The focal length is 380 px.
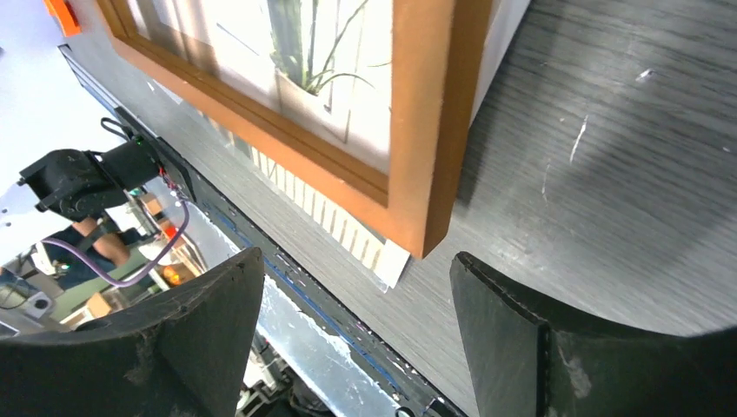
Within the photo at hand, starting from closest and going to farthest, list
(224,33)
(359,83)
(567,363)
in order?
(567,363) → (359,83) → (224,33)

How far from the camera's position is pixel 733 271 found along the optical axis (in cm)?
10.6

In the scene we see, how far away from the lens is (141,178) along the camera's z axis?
0.537 m

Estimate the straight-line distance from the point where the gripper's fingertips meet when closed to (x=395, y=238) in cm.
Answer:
3.0

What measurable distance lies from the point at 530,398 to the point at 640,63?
0.280 ft

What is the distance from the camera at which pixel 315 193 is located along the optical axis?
263 mm

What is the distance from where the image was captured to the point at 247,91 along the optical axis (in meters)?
0.244

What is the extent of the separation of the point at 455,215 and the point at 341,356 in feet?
1.162

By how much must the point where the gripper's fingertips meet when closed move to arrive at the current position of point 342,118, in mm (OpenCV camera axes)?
(-8, -65, 39)

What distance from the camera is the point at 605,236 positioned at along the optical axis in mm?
127

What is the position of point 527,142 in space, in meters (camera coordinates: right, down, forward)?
(0.056, -0.024, 0.128)

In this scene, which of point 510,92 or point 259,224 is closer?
point 510,92

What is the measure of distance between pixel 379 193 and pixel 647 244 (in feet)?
0.335

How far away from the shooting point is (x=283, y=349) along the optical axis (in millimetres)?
802

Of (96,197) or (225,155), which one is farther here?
(96,197)

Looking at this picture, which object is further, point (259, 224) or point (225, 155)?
point (259, 224)

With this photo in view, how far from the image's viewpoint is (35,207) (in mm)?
448

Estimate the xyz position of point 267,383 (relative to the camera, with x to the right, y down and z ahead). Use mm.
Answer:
(-304, 535, 1174)

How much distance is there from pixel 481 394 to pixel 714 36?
0.107 m

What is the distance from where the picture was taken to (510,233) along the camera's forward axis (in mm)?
157

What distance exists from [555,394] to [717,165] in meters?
0.075

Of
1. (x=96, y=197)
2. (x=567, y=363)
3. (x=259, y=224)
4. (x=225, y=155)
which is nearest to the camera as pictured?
(x=567, y=363)

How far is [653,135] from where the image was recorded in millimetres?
100

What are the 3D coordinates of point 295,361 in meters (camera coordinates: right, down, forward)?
(-0.145, 0.313, 0.790)

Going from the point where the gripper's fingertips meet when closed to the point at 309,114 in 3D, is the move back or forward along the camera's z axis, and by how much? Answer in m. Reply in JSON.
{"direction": "forward", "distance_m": 0.057}

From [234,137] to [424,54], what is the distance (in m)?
0.241

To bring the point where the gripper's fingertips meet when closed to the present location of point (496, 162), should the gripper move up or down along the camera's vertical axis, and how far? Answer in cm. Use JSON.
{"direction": "up", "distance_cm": 3.7}
